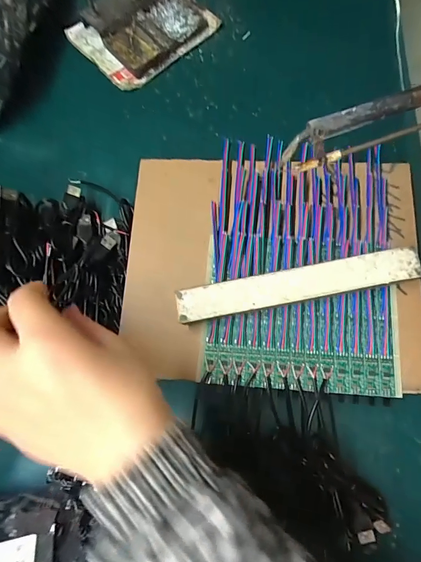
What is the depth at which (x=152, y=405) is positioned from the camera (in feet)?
0.626

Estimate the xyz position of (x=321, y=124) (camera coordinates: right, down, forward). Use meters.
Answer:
(0.072, -0.100, 0.222)

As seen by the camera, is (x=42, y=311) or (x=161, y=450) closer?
(x=161, y=450)

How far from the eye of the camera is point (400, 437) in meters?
0.290

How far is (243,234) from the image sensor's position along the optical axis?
12.21 inches

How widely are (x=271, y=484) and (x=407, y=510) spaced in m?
0.113

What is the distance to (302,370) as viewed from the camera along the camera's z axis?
0.283 meters

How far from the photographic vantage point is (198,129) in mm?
398

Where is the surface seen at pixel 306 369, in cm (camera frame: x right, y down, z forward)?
(8.0, 7.3, 28.3)

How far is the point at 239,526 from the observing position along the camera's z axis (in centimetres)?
16.1

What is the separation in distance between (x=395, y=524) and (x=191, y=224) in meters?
0.313

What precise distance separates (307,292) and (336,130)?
0.395 feet

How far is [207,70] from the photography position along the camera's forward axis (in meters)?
0.422

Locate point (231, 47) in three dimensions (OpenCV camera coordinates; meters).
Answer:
(0.027, -0.282, 0.429)

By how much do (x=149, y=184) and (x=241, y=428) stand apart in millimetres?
251

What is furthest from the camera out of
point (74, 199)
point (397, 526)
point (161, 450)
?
point (74, 199)

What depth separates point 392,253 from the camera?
0.278 meters

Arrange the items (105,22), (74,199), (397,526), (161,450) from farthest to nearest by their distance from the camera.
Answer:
(105,22)
(74,199)
(397,526)
(161,450)

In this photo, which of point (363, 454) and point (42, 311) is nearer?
point (42, 311)

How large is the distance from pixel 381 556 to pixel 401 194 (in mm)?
309

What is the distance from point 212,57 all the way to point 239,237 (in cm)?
25.7

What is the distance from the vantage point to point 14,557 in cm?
26.1

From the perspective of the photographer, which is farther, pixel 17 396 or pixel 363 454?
pixel 363 454
